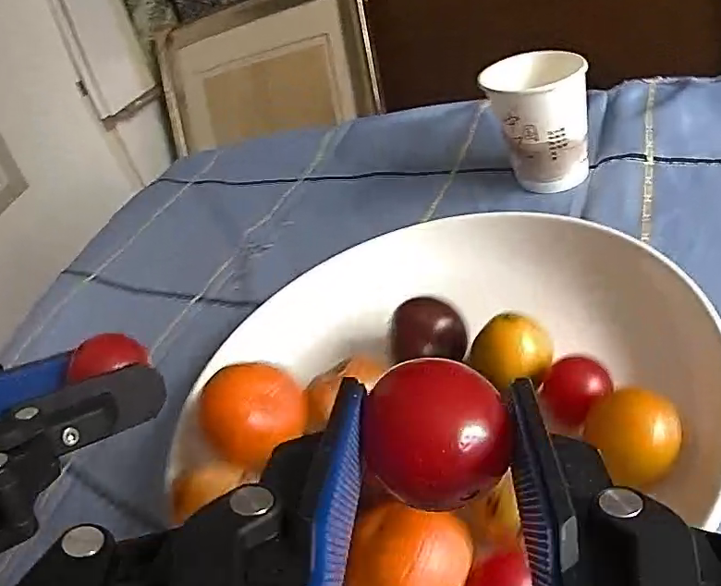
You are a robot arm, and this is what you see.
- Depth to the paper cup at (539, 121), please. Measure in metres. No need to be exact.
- Roughly 0.34 metres from the viewpoint.
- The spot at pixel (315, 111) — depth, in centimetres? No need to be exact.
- The depth is 131 centimetres.
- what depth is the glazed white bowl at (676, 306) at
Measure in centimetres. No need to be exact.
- Looks like 23 centimetres.
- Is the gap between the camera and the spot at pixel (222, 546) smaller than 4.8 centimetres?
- No
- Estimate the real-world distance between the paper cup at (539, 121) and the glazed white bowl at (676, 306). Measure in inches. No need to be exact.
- Just about 6 inches.
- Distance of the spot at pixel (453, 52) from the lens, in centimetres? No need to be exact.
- Close to 117 centimetres.
